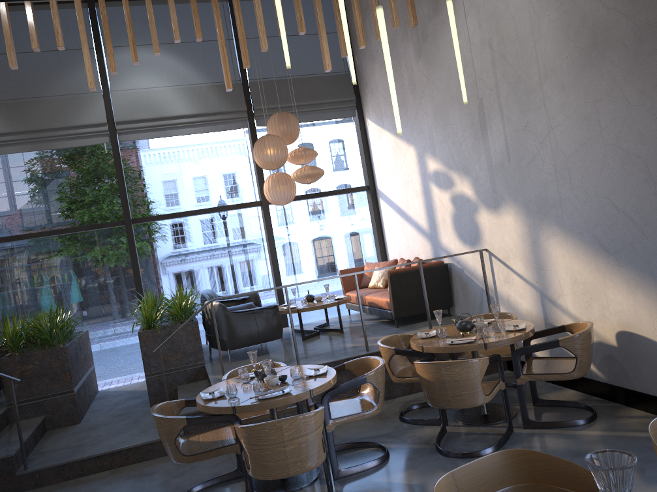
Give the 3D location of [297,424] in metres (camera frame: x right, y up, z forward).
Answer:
(-0.19, -1.08, 3.51)

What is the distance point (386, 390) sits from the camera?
6.14m

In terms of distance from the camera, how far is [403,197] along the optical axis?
857cm

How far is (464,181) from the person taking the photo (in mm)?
6820

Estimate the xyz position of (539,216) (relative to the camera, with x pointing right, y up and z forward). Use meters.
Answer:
(2.03, 0.28, 5.58)

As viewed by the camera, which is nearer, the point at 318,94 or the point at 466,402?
the point at 466,402

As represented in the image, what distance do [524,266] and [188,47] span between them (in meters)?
6.05

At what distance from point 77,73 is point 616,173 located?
7.36 m

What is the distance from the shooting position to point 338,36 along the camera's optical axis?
6.66 m

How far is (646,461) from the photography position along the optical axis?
150 inches

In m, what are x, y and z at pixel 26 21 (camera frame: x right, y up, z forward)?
(-4.33, 3.23, 8.30)

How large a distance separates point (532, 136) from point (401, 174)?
3.14m

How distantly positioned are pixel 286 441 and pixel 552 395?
3.04m

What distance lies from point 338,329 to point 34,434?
370 cm

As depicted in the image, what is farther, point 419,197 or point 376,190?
point 376,190

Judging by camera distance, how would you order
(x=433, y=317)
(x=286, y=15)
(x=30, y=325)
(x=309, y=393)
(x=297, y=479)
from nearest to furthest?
1. (x=309, y=393)
2. (x=297, y=479)
3. (x=30, y=325)
4. (x=433, y=317)
5. (x=286, y=15)

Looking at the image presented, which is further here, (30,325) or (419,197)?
(419,197)

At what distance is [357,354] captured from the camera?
6.08 m

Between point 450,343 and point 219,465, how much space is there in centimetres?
226

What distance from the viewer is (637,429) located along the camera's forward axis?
171 inches

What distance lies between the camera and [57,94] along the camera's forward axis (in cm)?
836

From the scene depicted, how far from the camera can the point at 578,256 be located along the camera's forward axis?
202 inches

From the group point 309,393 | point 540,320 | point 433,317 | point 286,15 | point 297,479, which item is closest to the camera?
point 309,393
